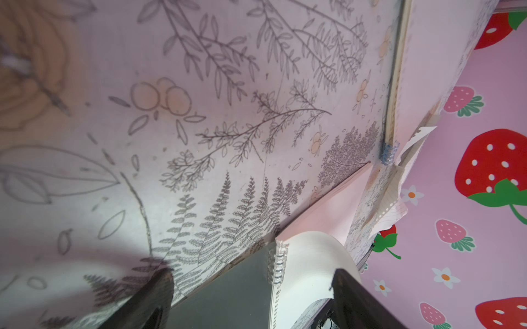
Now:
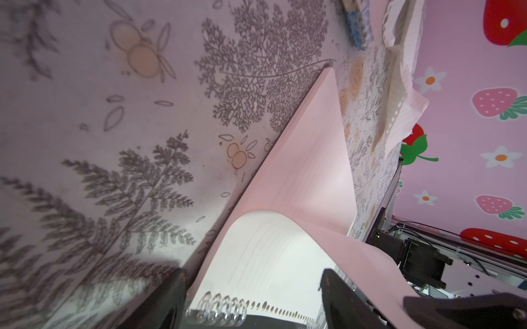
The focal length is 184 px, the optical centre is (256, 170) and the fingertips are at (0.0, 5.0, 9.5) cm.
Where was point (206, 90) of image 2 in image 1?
[322, 164]
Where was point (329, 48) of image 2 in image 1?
[369, 157]
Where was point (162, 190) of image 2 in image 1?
[287, 203]
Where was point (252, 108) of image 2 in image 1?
[330, 178]
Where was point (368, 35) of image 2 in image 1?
[392, 158]
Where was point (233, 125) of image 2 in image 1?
[320, 183]
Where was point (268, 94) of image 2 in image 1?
[338, 173]
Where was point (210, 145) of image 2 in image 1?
[309, 189]
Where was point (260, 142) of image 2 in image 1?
[321, 194]
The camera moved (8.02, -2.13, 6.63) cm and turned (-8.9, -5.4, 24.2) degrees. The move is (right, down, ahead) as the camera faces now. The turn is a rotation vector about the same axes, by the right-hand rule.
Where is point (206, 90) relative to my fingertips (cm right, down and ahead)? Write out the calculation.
In image 1: (322, 164)
Lens distortion: small
Corrected for the turn = (322, 164) rotated by (8.9, 5.4, -24.2) degrees = (329, 103)
Parallax in x = 329 − 206 = 123 px
Pixels from centre = 329 − 256 = 73 px
Depth = (focal length × move right − pixels from centre × move ahead) ÷ parallax = (184 × 8.02 − 73 × 6.63) ÷ 123 = (1475.68 − 483.99) ÷ 123 = 991.69 ÷ 123 = 8.1 cm
Right of the camera ≈ -2.2 cm
Down from the camera ≈ -3.3 cm
From the fingertips = (right, down, depth) − fingertips = (-2.2, -3.3, 8.1) − (0.0, 5.0, 9.5) = (-2.2, -8.3, -1.4) cm
Between the fingers? no
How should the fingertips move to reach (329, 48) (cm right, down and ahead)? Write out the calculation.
In image 1: (369, 157)
Lens distortion: small
Corrected for the turn = (369, 157) rotated by (8.9, 5.4, -24.2) degrees = (376, 72)
Parallax in x = 376 − 329 = 47 px
Pixels from centre = 376 − 256 = 120 px
Depth = (focal length × move right − pixels from centre × move ahead) ÷ parallax = (184 × 8.02 − 120 × 6.63) ÷ 47 = (1475.68 − 795.6) ÷ 47 = 680.08 ÷ 47 = 14.5 cm
Right of the camera ≈ 5.7 cm
Down from the camera ≈ -9.0 cm
From the fingertips = (right, down, depth) − fingertips = (5.7, -9.0, 14.5) − (0.0, 5.0, 9.5) = (5.7, -14.0, 5.0) cm
Between the fingers? no
